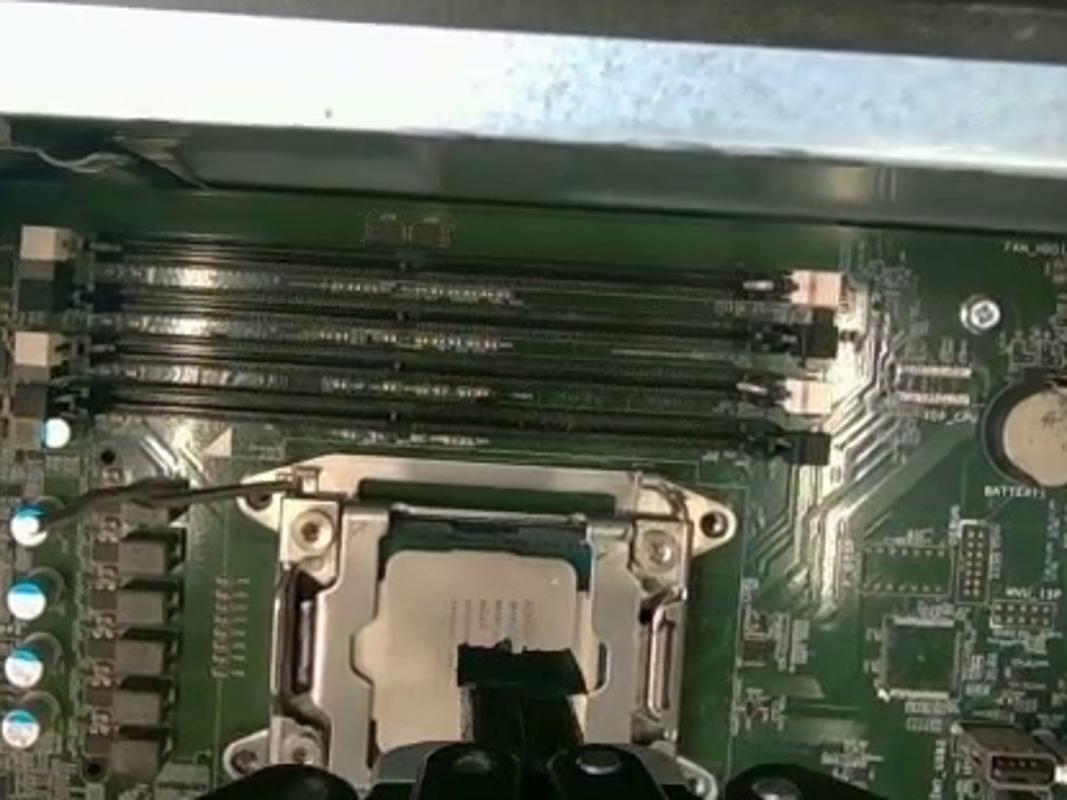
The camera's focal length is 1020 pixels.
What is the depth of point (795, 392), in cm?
20.8
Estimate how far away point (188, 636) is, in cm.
21.5
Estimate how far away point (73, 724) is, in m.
0.215
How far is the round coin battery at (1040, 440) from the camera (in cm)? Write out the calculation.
Actual size ≈ 2.2 cm
Endpoints: (1032, 483), (1053, 377)
Apparent size = √((1053 - 1032)² + (483 - 377)²) = 108 px
Distance = focal length · actual size / apparent size = 1020 · 2.2 / 108 = 20.8 cm
